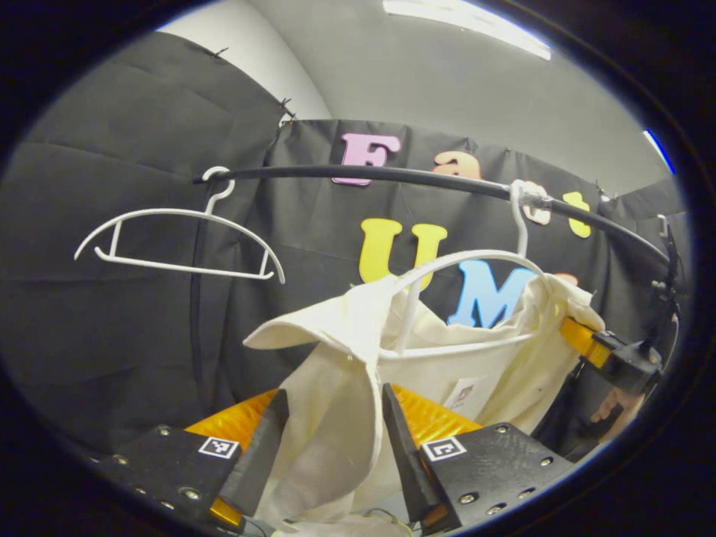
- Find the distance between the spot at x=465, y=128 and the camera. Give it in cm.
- Depth: 209.6 cm.
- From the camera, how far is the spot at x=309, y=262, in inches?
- 40.8 in from the camera.
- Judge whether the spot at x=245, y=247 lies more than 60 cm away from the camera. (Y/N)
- Y
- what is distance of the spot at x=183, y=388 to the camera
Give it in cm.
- 72.9 cm or so.
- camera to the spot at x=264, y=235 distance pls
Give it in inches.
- About 43.1 in.
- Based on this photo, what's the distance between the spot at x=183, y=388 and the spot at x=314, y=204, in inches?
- Best guess: 46.6 in.
